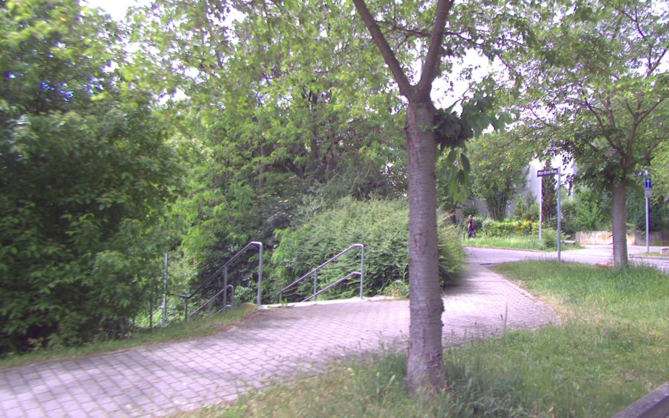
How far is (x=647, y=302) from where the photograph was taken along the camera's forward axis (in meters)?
7.07

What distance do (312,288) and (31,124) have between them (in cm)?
693

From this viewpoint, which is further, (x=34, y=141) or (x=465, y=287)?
(x=465, y=287)

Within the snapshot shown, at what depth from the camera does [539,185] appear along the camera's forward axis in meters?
34.0

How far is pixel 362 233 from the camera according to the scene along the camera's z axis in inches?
390

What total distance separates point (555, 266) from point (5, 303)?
38.2 feet

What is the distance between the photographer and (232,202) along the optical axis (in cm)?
1512

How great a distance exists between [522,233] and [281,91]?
2385 centimetres

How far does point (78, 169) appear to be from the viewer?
21.2ft

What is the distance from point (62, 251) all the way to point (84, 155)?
121 cm

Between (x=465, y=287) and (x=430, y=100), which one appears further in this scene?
(x=465, y=287)

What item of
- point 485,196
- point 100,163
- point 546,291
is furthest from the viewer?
point 485,196

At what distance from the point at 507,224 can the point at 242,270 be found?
71.2ft

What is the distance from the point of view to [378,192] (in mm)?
11702

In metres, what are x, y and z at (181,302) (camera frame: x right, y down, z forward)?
(-5.71, 3.36, 18.79)

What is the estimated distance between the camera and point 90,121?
684 cm

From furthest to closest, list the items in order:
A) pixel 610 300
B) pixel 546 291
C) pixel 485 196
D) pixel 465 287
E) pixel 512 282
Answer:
pixel 485 196, pixel 512 282, pixel 465 287, pixel 546 291, pixel 610 300

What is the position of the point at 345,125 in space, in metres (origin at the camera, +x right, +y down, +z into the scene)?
(0.13, -0.91, 5.59)

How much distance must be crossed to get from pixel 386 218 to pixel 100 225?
18.3 feet

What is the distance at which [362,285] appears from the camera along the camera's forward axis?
989 cm

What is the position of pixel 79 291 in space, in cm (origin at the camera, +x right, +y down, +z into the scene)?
(-335, 104, 663)

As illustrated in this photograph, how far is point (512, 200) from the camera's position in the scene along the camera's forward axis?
118 feet

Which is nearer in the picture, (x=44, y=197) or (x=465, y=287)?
(x=44, y=197)
